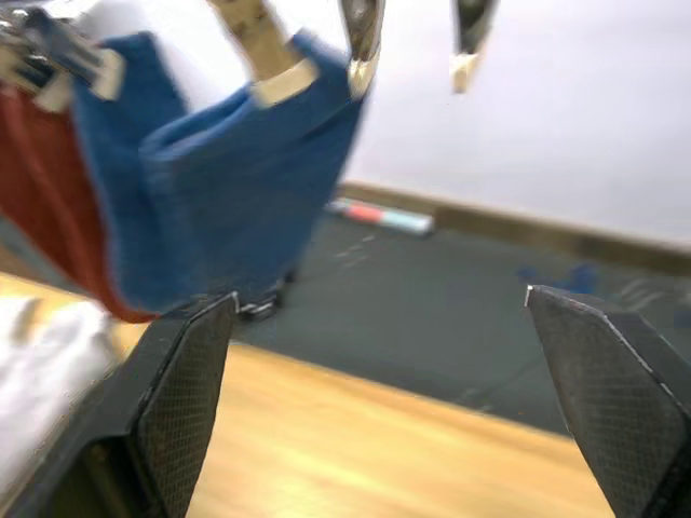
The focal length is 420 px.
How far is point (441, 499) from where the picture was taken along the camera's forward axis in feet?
0.707

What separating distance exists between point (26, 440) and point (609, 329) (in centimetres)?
34.8

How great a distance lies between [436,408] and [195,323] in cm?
20.5

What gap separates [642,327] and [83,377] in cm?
34.3

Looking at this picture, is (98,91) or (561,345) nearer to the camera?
(561,345)

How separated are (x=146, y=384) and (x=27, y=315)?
1.204 feet

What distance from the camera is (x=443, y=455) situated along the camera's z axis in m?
0.229

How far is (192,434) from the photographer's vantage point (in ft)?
0.241

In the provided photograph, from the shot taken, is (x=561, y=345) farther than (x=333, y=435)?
No

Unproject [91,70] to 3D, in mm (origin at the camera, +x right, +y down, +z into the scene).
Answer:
(-114, -83, 188)

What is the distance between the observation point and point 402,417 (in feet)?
0.816

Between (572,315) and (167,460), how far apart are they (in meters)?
0.078

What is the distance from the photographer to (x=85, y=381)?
30.2cm

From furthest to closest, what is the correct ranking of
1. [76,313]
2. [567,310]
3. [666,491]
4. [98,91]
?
[76,313] → [98,91] → [567,310] → [666,491]

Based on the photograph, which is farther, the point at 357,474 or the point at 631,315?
the point at 357,474

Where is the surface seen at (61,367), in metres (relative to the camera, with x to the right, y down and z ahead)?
(-0.210, 0.083, 0.308)

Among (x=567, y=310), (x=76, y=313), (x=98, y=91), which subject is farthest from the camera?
(x=76, y=313)

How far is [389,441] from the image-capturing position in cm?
24.1

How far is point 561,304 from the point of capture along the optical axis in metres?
0.088

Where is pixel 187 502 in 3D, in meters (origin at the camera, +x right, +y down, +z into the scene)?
(-0.027, 0.042, 0.071)

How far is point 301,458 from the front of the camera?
0.800ft

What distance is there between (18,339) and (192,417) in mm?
346

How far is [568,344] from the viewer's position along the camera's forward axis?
0.277 feet
